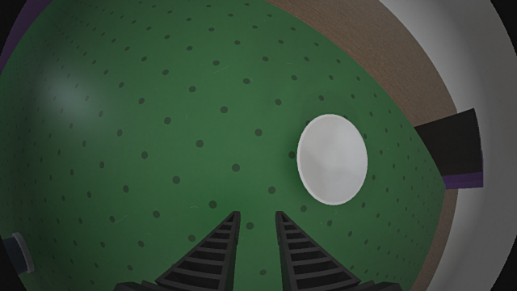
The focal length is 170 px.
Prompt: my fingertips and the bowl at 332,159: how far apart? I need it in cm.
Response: 12.5

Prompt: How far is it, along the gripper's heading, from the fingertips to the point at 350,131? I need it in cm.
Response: 9.3

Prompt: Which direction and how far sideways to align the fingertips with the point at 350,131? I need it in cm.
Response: right by 11.7

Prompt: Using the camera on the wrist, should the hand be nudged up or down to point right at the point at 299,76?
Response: up

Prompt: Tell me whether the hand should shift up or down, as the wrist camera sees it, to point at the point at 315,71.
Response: up

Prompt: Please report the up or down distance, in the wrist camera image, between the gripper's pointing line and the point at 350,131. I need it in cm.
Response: up by 4.0

